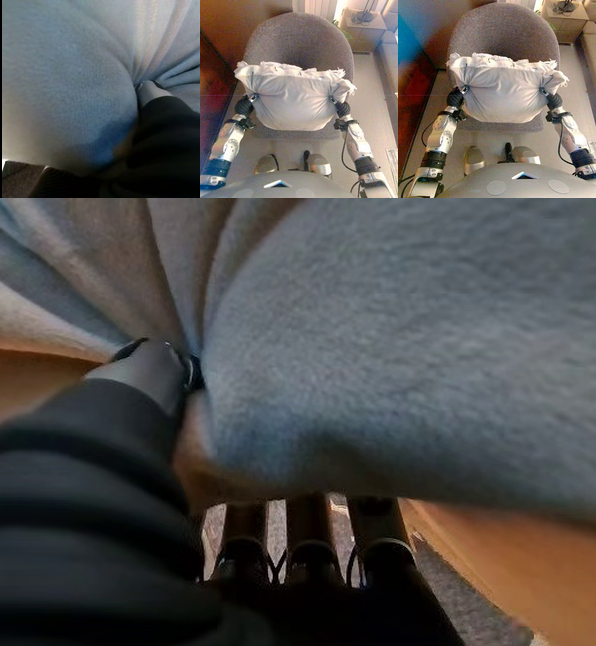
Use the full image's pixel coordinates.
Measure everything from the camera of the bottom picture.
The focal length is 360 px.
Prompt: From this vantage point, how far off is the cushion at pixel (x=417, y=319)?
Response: 6.0 cm or so.

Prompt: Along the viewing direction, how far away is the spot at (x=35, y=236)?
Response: 9.2 cm.

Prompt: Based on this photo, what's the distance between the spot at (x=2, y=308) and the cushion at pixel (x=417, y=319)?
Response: I'd say 10.4 cm.

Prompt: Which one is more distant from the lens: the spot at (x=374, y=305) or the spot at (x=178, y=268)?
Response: That would be the spot at (x=178, y=268).

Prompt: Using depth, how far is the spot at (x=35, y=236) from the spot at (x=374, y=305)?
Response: Estimated: 9.5 cm.

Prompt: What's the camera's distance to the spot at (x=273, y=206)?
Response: It's about 7.0 cm away.

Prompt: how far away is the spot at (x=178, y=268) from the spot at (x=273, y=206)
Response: Estimated: 3.1 cm.

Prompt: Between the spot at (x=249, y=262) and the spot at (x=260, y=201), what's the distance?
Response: It's about 1.1 cm.

